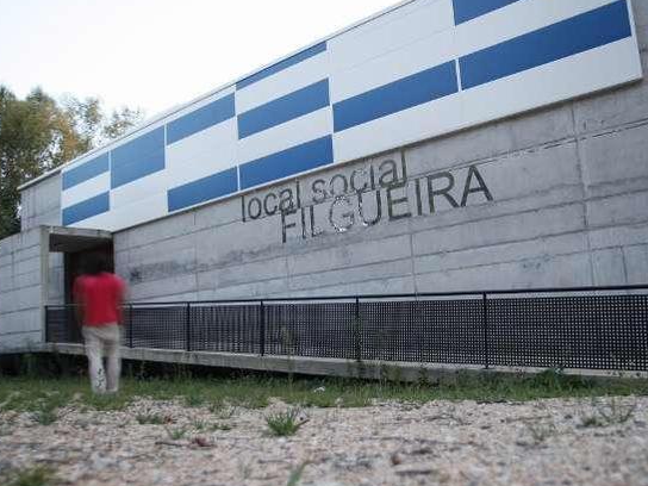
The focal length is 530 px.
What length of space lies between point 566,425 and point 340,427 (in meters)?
1.76

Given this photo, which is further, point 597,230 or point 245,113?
point 245,113

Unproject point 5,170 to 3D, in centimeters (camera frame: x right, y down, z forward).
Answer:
(-1422, -319, 2480)

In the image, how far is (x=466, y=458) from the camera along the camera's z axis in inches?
120

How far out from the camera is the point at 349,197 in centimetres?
1318

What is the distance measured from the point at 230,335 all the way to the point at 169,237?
741 cm

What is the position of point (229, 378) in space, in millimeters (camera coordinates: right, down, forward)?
(-1884, 2725, 10687)

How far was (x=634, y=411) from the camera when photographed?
418 centimetres

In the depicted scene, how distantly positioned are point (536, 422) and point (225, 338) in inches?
303

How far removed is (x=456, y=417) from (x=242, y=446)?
6.34 ft

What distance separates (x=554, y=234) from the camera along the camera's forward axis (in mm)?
10237

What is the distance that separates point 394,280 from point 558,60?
569 cm

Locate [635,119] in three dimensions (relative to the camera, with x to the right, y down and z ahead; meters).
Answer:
(5.80, -2.29, 9.64)

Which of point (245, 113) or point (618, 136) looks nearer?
point (618, 136)

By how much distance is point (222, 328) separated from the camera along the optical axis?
35.8ft

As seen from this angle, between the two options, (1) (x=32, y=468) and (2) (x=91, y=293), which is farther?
(2) (x=91, y=293)

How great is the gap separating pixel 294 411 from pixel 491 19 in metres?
9.96

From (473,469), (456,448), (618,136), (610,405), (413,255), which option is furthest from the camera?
(413,255)

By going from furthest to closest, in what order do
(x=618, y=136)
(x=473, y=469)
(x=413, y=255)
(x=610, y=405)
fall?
(x=413, y=255) > (x=618, y=136) > (x=610, y=405) > (x=473, y=469)

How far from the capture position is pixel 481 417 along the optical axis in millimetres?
4480

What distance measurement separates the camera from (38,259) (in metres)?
17.3

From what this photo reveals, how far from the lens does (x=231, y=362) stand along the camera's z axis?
10311 millimetres

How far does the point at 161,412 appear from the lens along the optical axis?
212 inches
